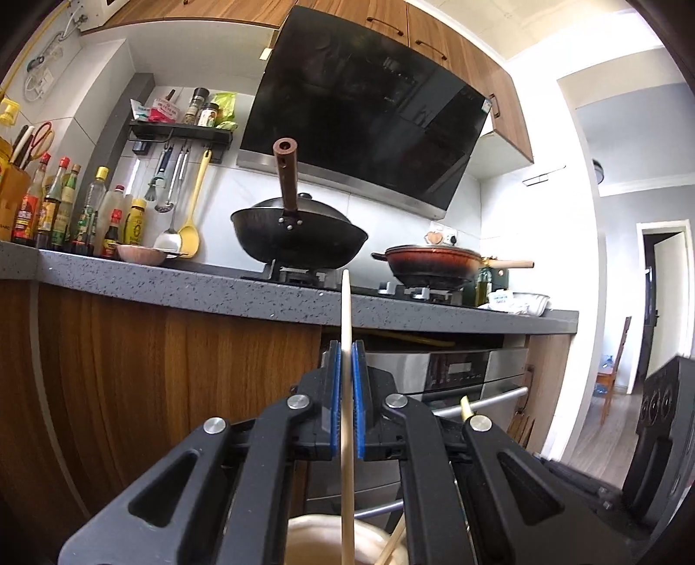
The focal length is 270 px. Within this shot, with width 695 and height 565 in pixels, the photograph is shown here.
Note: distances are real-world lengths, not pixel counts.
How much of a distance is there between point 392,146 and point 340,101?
263mm

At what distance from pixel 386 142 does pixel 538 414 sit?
1.142 meters

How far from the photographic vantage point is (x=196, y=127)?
660mm

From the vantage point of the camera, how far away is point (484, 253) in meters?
1.287

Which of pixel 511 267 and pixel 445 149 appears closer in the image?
pixel 511 267

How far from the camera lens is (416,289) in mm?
819

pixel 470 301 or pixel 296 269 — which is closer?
pixel 296 269

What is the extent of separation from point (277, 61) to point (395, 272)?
80.8cm

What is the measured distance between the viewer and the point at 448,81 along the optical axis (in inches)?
30.00

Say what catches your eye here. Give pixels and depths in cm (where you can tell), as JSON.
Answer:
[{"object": "red pan", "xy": [434, 263], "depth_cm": 72.3}, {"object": "black wok", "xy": [300, 239], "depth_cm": 55.0}, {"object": "pale wooden chopstick", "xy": [345, 435]}, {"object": "grey counter", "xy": [174, 282], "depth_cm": 26.8}]

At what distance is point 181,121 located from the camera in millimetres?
686

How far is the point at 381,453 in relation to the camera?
0.065m

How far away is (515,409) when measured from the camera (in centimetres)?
59.3

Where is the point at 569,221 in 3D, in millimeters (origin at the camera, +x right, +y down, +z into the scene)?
(959, -270, 815)

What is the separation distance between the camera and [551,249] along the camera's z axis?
2.986 ft

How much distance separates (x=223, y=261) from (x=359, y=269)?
0.507 metres

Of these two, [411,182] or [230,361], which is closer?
[230,361]

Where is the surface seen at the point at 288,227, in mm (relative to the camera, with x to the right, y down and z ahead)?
(-112, -116, 523)
